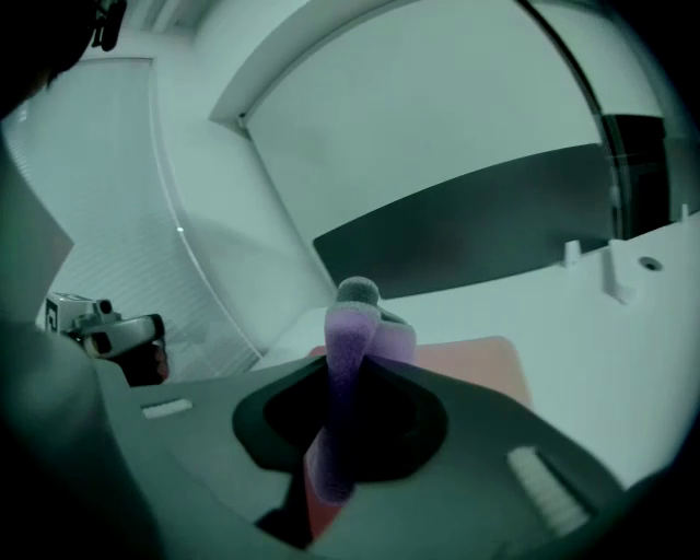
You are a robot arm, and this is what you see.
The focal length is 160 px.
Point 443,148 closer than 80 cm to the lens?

Yes.

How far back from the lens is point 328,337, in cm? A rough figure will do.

Roughly 10 cm.

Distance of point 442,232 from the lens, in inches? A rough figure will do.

13 in, roughly.

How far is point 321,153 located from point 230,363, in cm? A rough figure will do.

approx 80 cm

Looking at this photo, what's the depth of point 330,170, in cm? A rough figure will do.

Somewhere near 54 cm.

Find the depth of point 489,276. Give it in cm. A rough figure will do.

Close to 32 cm.

